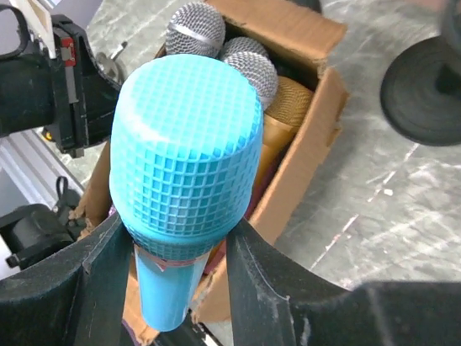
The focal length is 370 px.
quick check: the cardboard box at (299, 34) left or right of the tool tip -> Right
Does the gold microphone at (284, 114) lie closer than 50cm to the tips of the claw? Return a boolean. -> True
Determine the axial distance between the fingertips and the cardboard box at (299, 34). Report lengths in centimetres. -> About 20.1cm
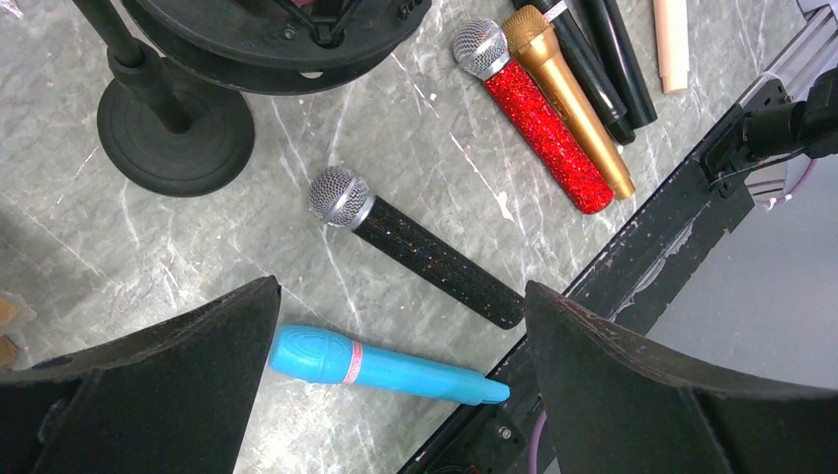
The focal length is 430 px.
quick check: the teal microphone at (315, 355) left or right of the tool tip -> Left
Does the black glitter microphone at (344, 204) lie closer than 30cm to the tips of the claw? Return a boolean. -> True
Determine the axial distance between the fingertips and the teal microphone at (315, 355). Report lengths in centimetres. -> About 6.2cm
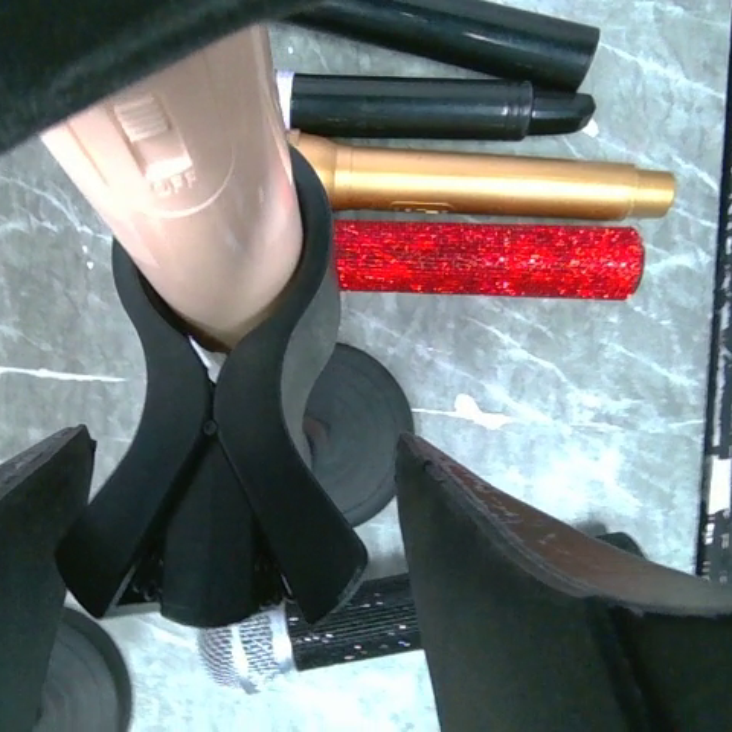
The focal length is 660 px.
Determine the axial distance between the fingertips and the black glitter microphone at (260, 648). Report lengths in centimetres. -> About 2.0cm
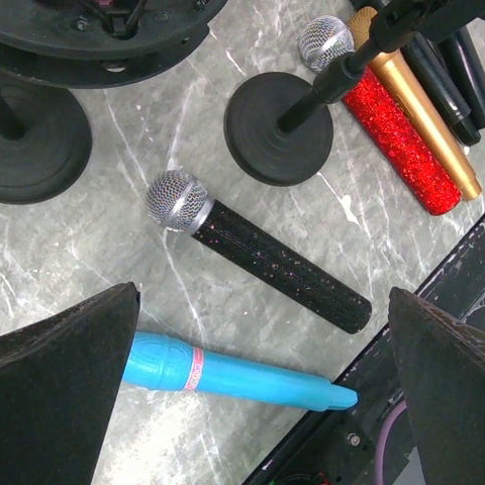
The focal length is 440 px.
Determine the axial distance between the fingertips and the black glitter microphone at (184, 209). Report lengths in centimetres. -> About 16.1cm
